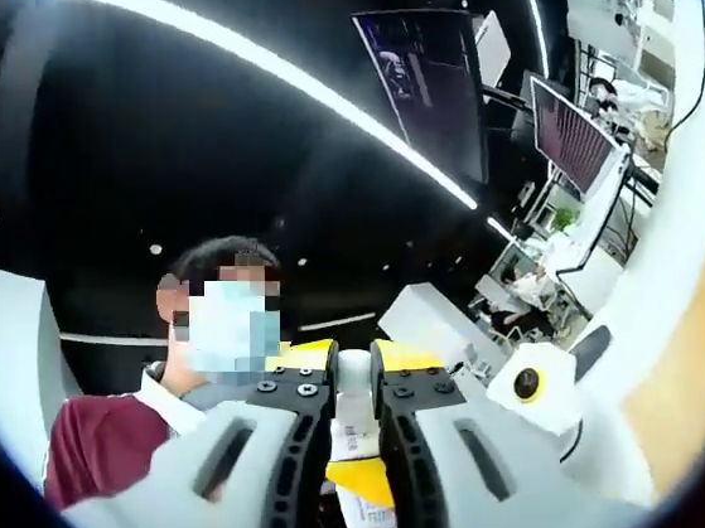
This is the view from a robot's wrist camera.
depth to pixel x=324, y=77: 2047 millimeters
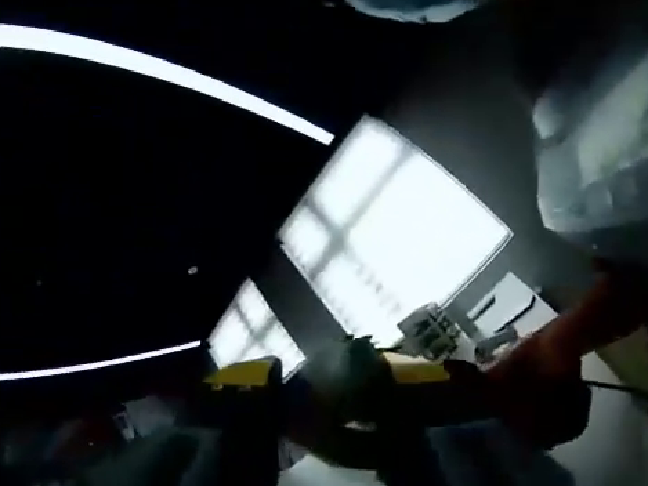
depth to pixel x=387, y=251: 2755 millimeters
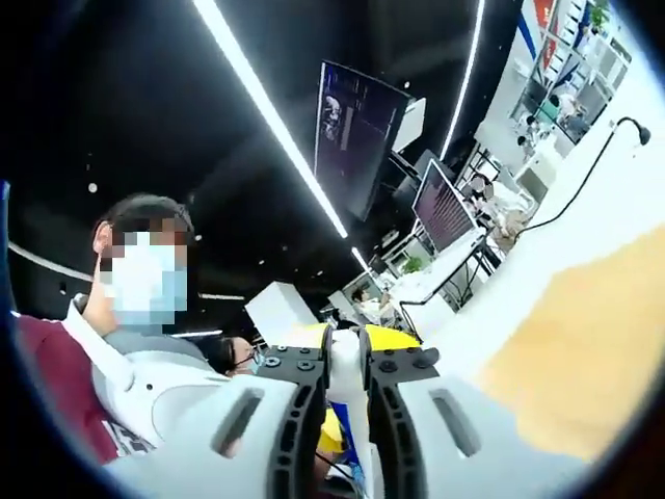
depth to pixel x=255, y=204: 3056 millimeters
